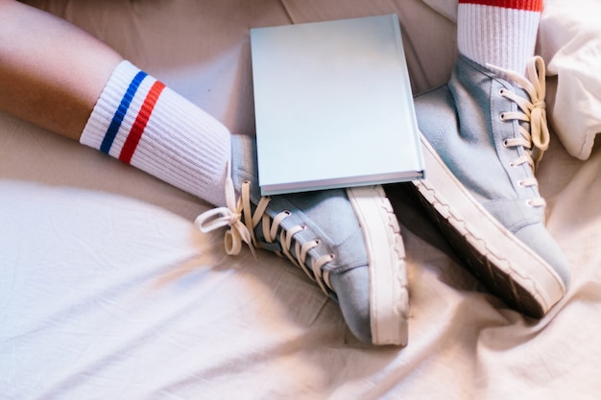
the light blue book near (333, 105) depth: 95.3 cm
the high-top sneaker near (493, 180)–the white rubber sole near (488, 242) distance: 7.1 cm
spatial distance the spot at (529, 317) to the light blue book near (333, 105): 30.4 cm
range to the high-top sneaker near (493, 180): 91.4 cm
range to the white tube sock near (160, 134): 93.6 cm
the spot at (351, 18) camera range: 100.2 cm
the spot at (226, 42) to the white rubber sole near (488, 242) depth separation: 13.6 cm
